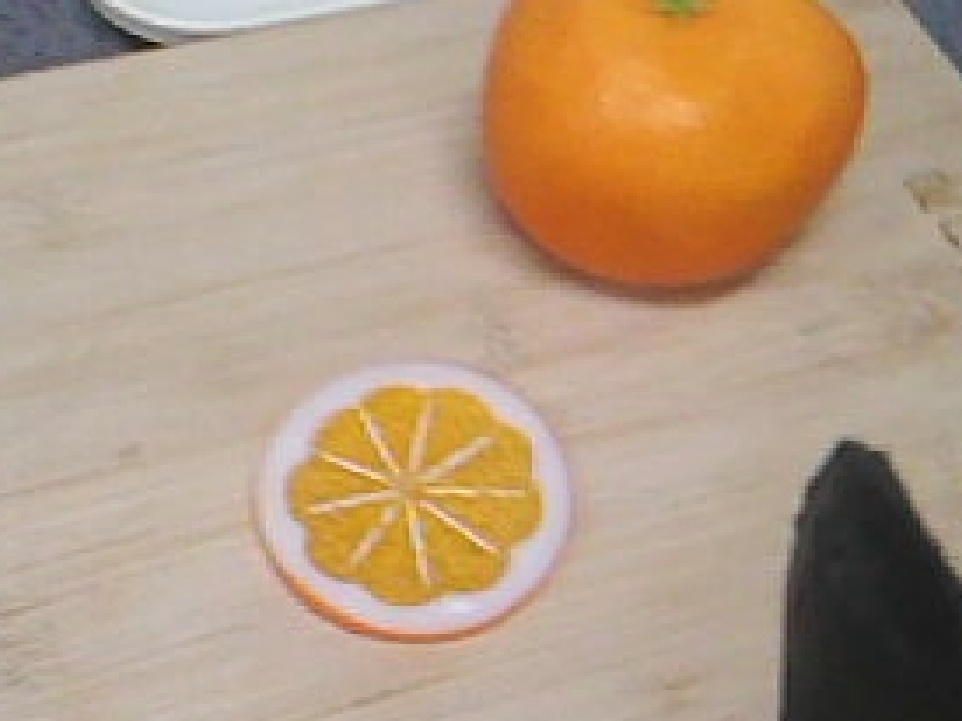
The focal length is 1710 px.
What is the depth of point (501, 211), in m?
0.361
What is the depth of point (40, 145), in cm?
36.7
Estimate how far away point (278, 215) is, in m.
0.358
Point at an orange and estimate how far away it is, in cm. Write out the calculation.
Pixel: (673, 89)
Edge pixels: (484, 105), (865, 105)
Size in the image = 865 - 484 = 381 px
Actual size ≈ 7.2 cm
Depth = focal length · actual size / size in the image = 1710 · 7.2 / 381 = 32.3 cm
